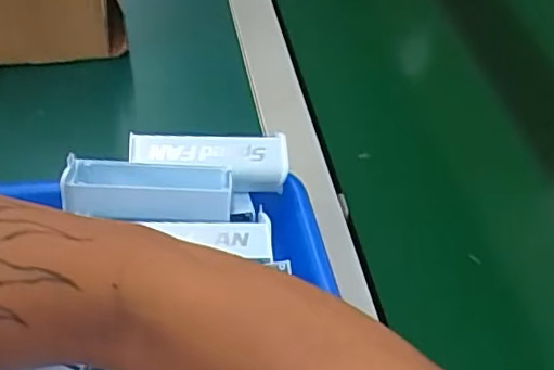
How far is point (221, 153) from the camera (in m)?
0.41
